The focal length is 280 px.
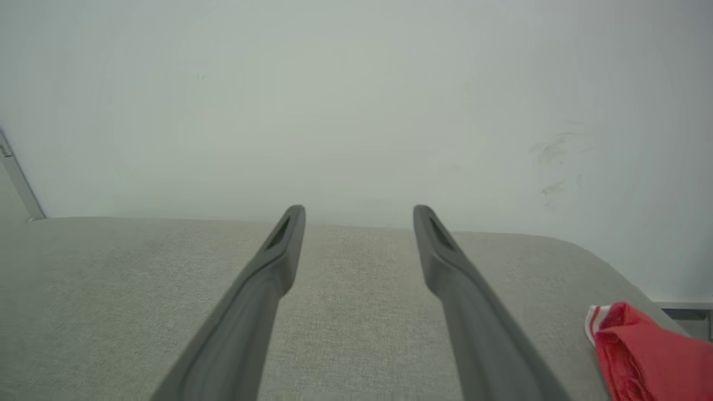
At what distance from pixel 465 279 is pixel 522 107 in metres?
0.583

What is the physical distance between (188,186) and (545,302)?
755 mm

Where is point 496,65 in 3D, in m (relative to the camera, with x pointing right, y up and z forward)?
(0.269, 0.250, 0.508)

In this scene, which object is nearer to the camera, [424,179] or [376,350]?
[376,350]

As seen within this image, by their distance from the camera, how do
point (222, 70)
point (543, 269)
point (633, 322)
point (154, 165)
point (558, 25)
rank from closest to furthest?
1. point (633, 322)
2. point (543, 269)
3. point (558, 25)
4. point (222, 70)
5. point (154, 165)

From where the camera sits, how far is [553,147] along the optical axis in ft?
1.812

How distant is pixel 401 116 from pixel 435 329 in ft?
1.375

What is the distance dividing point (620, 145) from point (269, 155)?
74.8cm

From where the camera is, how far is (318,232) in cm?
45.5

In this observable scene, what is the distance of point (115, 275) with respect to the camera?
0.342m

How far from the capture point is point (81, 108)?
2.076 feet

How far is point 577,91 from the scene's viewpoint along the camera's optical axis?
1.672 ft

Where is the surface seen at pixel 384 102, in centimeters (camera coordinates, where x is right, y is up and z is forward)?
(6.0, 19.4, 55.5)

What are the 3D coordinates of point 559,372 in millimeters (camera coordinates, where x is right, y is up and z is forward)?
(180, -154, 229)

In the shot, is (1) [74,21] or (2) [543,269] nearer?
(2) [543,269]

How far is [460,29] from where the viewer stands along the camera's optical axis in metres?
0.492

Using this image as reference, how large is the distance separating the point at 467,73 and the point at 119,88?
761 millimetres

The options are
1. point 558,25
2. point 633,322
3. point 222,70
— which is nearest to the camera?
point 633,322

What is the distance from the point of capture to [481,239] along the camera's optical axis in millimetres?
438

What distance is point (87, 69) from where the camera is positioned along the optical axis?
1.945 ft

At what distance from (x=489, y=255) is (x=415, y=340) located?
0.198 meters

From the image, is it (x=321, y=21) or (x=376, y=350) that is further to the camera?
(x=321, y=21)

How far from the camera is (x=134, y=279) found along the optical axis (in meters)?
0.335
